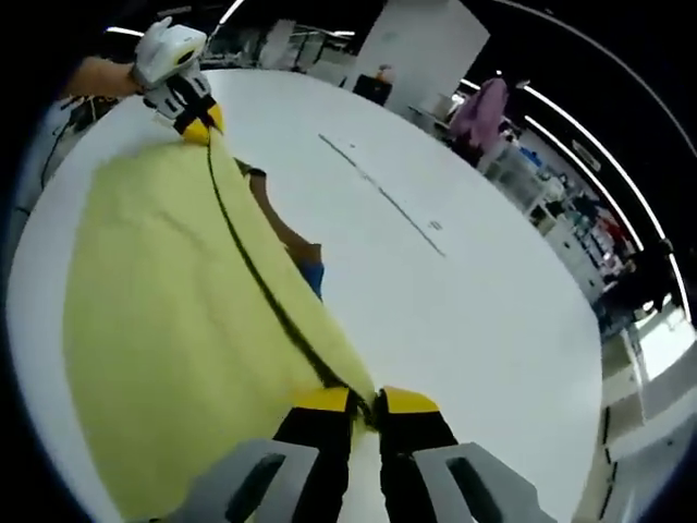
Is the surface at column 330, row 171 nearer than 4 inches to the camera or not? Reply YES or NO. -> NO
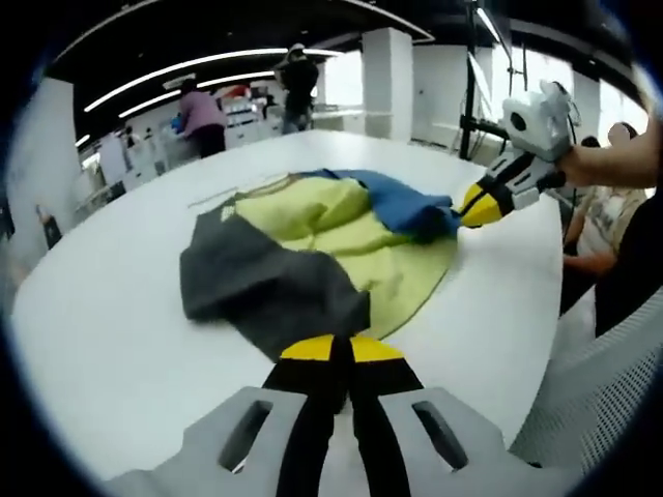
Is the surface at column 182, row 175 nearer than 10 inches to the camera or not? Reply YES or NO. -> NO
